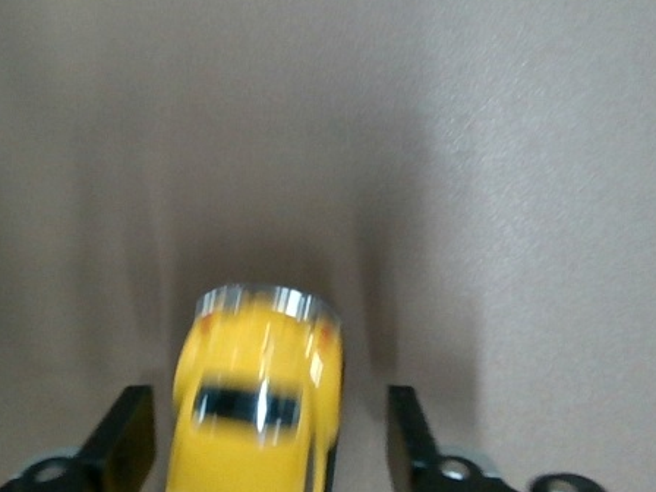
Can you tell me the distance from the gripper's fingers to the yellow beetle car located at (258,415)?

3.9 centimeters.

